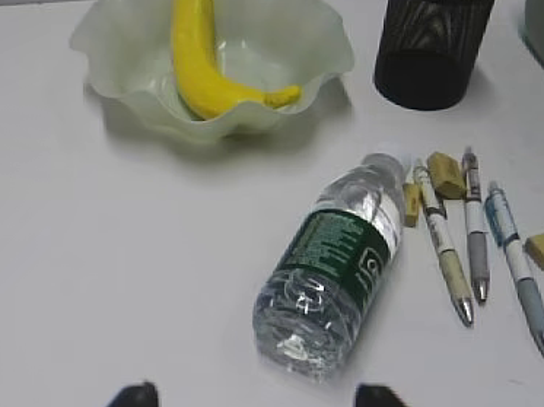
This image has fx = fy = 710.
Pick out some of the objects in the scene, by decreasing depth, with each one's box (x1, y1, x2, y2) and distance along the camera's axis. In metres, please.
1. small tan block: [427, 152, 467, 200], 0.507 m
2. small tan block: [403, 182, 421, 228], 0.499 m
3. pen: [462, 146, 490, 305], 0.491 m
4. pen: [413, 159, 474, 327], 0.456 m
5. plastic water bottle: [252, 153, 405, 381], 0.376 m

